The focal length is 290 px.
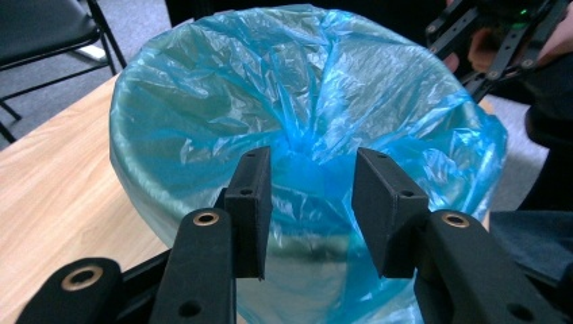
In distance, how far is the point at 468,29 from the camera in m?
0.252

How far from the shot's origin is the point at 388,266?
0.080 m

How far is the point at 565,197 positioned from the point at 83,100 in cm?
73.3

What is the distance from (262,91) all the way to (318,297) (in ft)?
0.438

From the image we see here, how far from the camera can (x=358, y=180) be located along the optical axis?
0.100 metres

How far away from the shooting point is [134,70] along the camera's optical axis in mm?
179

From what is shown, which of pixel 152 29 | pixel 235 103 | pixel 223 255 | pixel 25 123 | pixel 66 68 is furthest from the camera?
pixel 152 29

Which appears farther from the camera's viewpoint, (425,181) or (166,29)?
(166,29)

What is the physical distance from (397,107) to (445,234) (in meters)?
0.147

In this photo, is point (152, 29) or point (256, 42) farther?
point (152, 29)

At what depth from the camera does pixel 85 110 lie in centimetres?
44.2

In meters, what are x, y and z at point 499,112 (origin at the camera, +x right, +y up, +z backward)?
(1.026, 0.240, -1.404)

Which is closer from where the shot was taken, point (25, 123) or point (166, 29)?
point (25, 123)

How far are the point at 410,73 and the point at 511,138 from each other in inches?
56.12

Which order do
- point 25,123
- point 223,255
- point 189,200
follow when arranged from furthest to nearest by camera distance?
point 25,123, point 189,200, point 223,255

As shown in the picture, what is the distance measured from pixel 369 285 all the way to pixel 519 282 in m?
0.071

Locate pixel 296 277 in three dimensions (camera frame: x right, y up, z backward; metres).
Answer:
(0.004, -0.049, -0.125)

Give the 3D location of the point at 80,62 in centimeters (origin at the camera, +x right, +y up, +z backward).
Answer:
(-106.1, 51.4, -149.8)

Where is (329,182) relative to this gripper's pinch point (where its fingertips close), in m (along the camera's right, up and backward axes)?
(0.011, -0.003, -0.030)

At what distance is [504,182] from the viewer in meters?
1.139

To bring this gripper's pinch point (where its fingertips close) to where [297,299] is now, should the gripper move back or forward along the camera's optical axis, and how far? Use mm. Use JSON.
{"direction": "forward", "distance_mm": 22}

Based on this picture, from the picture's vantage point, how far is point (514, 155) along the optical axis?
48.46 inches

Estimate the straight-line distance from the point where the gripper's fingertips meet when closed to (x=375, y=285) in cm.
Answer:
4.9

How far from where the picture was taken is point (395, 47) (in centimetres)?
21.4

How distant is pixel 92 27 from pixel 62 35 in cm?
8.9

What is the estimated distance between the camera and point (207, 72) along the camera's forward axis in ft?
0.652

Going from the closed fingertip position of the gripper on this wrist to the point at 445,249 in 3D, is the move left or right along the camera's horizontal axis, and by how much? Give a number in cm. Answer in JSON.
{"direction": "right", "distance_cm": 2.4}
